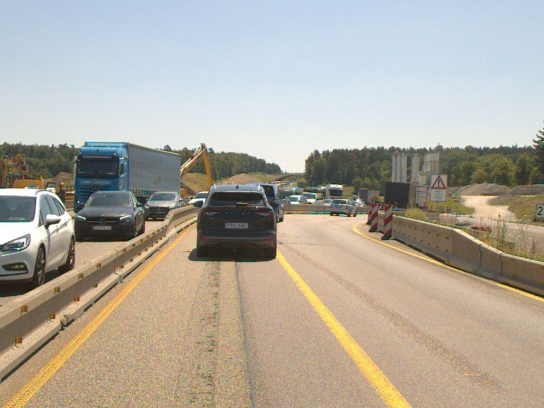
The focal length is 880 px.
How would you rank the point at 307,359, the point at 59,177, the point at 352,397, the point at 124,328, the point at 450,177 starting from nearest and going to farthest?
the point at 352,397 → the point at 307,359 → the point at 124,328 → the point at 59,177 → the point at 450,177

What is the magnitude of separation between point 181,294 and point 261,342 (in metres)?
4.07

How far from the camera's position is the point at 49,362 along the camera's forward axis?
7756mm

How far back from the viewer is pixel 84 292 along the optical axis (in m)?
11.1

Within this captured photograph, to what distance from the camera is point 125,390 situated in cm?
672

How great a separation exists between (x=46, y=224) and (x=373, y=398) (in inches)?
341

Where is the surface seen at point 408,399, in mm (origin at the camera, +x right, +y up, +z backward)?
(1008, -1373, -6575)

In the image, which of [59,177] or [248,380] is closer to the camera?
[248,380]

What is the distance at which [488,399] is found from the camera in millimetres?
6738

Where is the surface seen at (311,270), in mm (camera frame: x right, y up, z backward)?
(763, -1222, -17203)

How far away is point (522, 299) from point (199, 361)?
7.17m

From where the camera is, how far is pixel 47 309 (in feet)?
29.2

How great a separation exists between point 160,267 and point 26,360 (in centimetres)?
966

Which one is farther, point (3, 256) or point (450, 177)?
point (450, 177)

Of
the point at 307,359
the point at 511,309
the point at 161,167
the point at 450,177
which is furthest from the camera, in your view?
the point at 450,177

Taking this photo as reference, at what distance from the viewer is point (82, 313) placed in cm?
1051

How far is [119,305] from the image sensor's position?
11.5 metres

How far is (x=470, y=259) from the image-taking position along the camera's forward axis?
1907 cm

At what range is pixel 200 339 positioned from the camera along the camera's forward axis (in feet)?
29.7

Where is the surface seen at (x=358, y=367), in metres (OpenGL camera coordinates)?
(0.75, -1.36, -7.76)

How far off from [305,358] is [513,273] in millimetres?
8906

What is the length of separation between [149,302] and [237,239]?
6.75 metres
